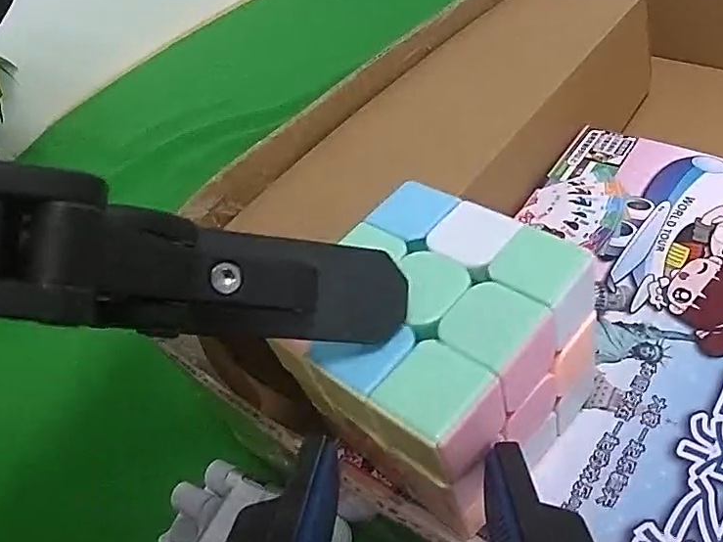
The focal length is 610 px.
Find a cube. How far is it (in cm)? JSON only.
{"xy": [553, 270], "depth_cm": 13.1}
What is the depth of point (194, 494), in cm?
20.0
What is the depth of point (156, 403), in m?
0.27
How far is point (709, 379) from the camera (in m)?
0.16
